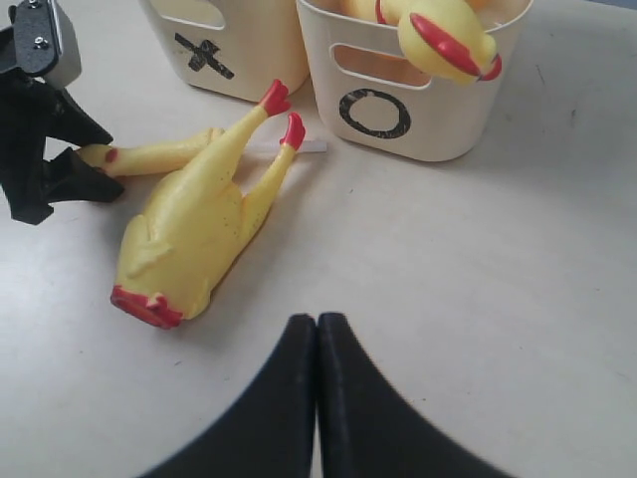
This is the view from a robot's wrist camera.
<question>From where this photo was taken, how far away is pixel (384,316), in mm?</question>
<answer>approx. 370 millimetres</answer>
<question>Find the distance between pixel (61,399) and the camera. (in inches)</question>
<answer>approx. 14.2 inches</answer>
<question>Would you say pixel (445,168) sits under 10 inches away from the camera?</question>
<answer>no</answer>
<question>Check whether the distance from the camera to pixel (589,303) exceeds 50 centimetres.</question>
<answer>no</answer>
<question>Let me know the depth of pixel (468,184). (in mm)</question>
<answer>approx. 427 millimetres</answer>
